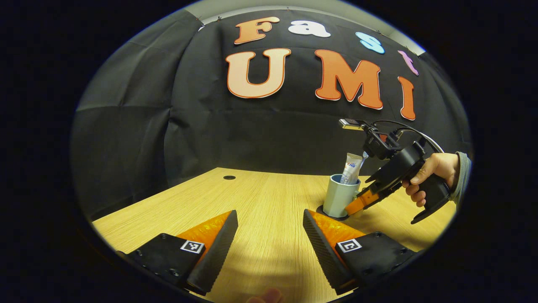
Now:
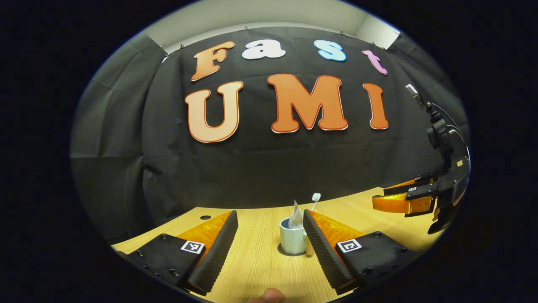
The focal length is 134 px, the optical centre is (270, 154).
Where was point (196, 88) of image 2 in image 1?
[239, 50]
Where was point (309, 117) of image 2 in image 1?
[350, 90]
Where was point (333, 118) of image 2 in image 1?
[371, 97]
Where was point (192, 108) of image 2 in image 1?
[233, 66]
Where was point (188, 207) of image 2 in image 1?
[209, 166]
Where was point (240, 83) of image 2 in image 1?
[288, 50]
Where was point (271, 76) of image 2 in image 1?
[318, 50]
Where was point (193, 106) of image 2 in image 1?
[234, 65]
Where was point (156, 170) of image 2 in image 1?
[183, 123]
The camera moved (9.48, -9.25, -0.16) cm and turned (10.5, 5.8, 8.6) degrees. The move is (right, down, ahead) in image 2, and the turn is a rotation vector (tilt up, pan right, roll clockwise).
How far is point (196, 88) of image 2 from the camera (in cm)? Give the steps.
Same point in image 1: (239, 50)
Lens distortion: too large to triangulate
Estimated depth ≈ 56.8 cm
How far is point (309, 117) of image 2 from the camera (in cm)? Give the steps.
Same point in image 1: (350, 90)
Lens distortion: too large to triangulate
Estimated depth ≈ 56.0 cm
